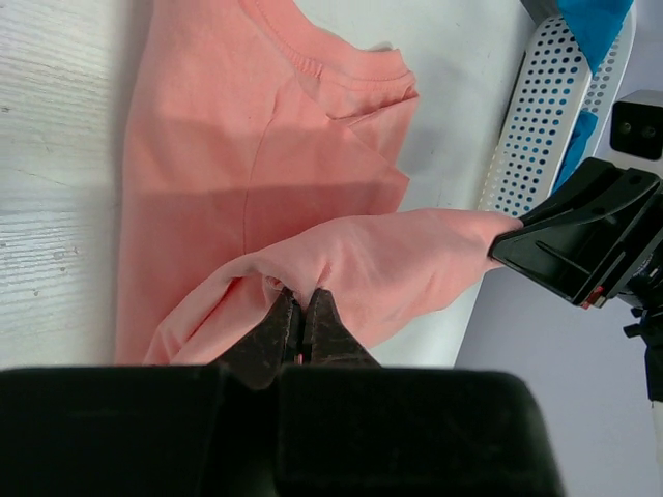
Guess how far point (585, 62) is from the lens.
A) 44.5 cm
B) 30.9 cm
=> A
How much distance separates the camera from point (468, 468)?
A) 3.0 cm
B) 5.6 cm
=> A
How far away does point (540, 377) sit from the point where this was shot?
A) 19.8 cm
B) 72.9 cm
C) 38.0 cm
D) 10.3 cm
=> B
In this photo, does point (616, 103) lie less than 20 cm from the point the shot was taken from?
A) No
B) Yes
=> A
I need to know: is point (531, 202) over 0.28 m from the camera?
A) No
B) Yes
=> B
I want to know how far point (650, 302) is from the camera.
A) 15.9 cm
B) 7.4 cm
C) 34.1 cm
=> C
